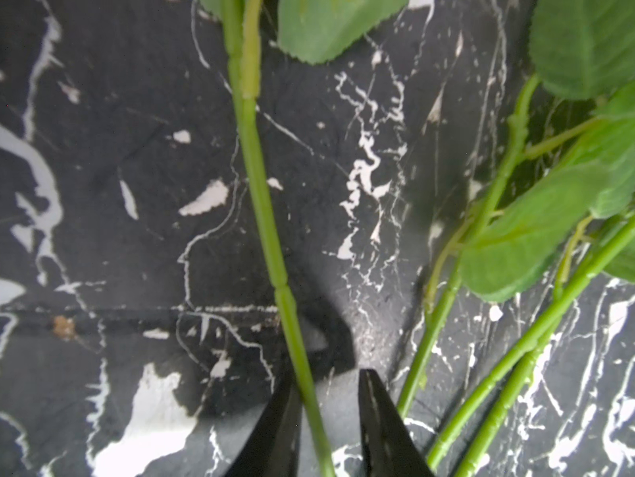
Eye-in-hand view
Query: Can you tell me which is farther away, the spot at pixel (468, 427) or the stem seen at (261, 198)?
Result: The spot at pixel (468, 427).
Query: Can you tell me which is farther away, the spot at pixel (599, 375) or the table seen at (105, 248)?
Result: The spot at pixel (599, 375).
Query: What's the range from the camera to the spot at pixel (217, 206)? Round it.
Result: 8 cm.
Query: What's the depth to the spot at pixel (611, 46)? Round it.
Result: 8 cm.
